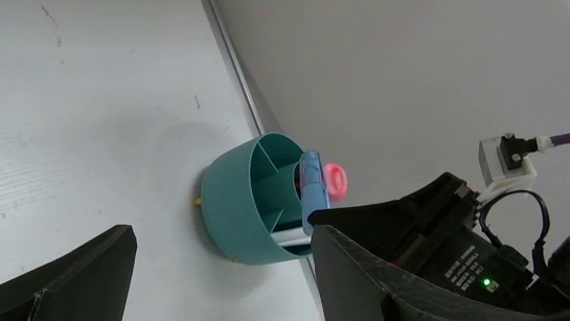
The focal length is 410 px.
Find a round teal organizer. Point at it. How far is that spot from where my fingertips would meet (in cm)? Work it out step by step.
Where the fingertips would meet: pixel (222, 233), depth ≈ 14.9 cm
Round teal organizer: pixel (250, 201), depth ≈ 41.7 cm
Ahead = object depth - fingertip depth = 41.7 - 14.9 = 26.8 cm
Right of the fingertips ≈ 1.8 cm
Down from the fingertips ≈ -0.4 cm
Total distance = √(ahead² + right² + down²) = √(26.8² + 1.8² + (-0.4)²) = 26.9 cm
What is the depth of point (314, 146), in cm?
65.7
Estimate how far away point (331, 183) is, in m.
0.42
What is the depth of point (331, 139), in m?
0.64
